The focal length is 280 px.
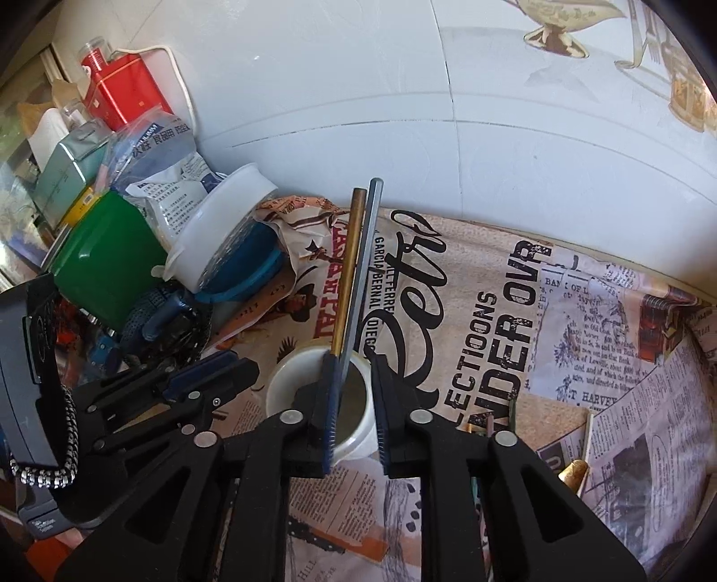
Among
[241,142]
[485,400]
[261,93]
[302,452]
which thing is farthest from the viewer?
[241,142]

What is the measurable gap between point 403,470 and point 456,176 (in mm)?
277

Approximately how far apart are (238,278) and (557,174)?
0.386 metres

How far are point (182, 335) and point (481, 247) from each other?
0.393 m

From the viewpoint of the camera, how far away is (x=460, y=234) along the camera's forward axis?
0.274 meters

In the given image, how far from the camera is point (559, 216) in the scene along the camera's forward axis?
223mm

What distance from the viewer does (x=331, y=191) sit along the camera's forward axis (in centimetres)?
35.7

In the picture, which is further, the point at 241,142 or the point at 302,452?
the point at 241,142

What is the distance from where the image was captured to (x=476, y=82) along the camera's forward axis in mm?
162

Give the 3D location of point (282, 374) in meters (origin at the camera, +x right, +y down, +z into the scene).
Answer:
(-0.053, 0.061, 0.206)

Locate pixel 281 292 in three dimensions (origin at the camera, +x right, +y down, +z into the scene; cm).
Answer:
(-8.8, -0.5, 34.6)

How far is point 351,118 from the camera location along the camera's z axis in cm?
25.1

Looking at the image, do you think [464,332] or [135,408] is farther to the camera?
[464,332]

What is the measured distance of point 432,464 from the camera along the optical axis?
0.183ft

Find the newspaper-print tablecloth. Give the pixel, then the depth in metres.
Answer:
(560, 314), 0.243 metres

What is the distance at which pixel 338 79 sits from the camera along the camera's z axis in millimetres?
213

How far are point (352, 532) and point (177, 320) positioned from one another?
1.072 feet

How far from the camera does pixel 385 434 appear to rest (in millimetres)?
70
